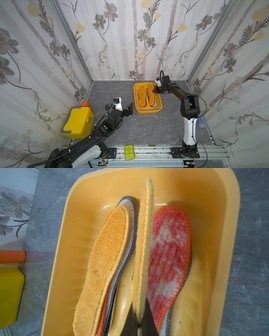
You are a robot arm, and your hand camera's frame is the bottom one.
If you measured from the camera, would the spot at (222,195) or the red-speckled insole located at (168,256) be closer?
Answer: spot at (222,195)
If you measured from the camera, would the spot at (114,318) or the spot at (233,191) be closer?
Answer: spot at (233,191)
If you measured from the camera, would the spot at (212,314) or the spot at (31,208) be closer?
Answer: spot at (212,314)
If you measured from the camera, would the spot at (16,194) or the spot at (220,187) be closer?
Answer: spot at (220,187)
